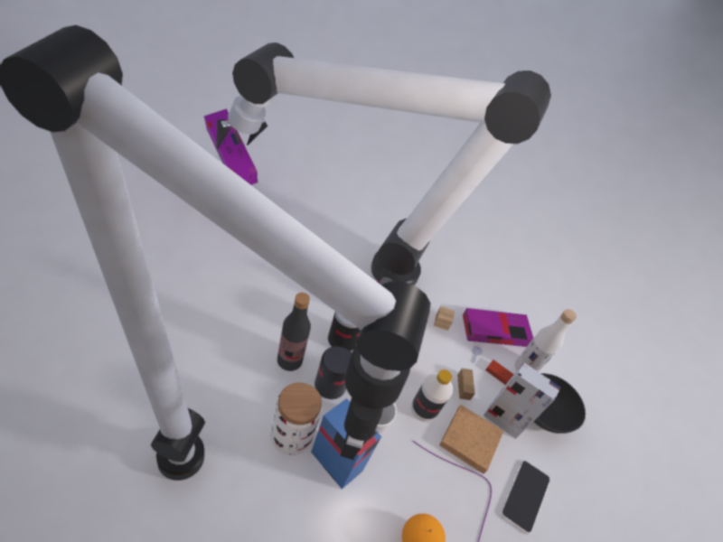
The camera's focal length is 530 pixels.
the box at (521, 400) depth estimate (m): 1.1
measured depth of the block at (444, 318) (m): 1.3
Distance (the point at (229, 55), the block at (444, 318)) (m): 1.4
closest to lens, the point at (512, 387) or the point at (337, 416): point at (337, 416)
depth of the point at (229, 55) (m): 2.1
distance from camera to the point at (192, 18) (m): 2.2
